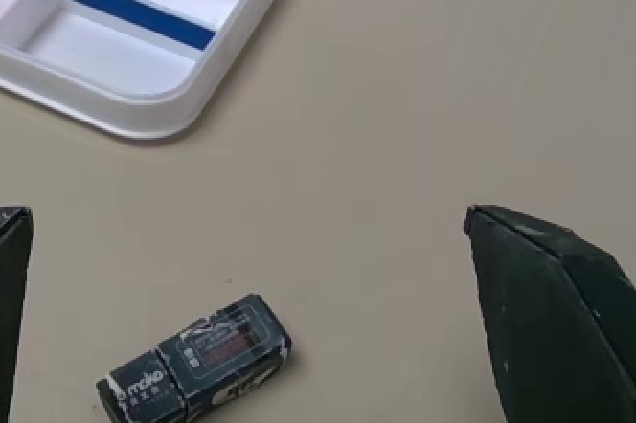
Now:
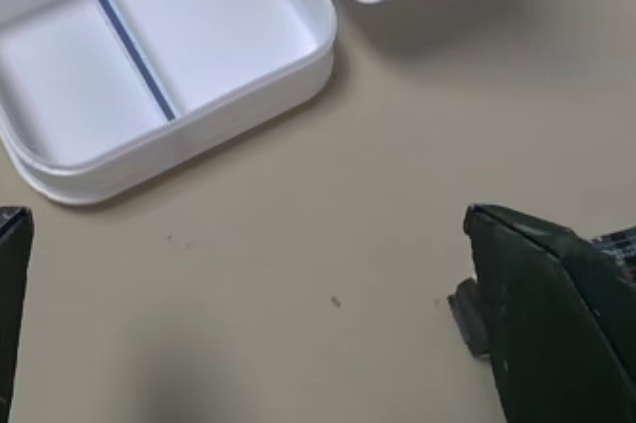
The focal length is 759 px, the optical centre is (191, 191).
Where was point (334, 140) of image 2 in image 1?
out of view
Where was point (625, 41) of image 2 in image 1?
[235, 133]
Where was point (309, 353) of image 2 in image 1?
out of view
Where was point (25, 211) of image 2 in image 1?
on the gripper
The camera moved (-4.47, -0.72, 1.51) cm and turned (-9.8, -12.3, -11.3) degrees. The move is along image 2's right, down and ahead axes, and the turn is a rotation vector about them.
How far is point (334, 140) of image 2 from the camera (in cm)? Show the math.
Match in image 1: out of view, so can't triangulate
Estimated depth ≈ 18.4 cm
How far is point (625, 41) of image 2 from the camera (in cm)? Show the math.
Match in image 1: (235, 133)
Lens distortion: small
With the camera's turn undone = (235, 133) rotated by (9.8, 12.3, 11.3) degrees = (431, 22)
Parallax in x = 431 − 625 = -194 px
Pixels from centre = 431 − 191 = 240 px
Depth = (focal length × move right − pixels from centre × move ahead) / parallax = (759 × (-4.47) − 240 × 1.51) / (-194) = (-3392.73 − 362.4) / (-194) = -3755.13 / (-194) = 19.4 cm
